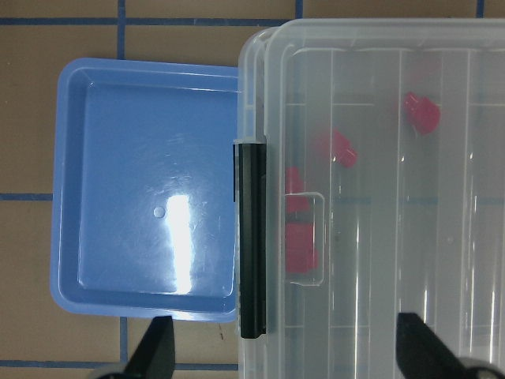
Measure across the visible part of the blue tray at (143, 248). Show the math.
Real size ~ 33.0 cm
Opposite edges: (142, 315), (151, 62)
Apparent size = sqrt((151 - 142)**2 + (315 - 62)**2) = 253 px
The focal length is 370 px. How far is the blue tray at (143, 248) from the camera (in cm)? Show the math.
Depth = focal length * real size / apparent size = 370 * 33.0 / 253 = 48.3 cm
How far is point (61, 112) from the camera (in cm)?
47.1
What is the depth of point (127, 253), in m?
0.51
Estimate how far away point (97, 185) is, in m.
0.50
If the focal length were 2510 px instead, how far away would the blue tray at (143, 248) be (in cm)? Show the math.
Depth = focal length * real size / apparent size = 2510 * 33.0 / 253 = 327.4 cm
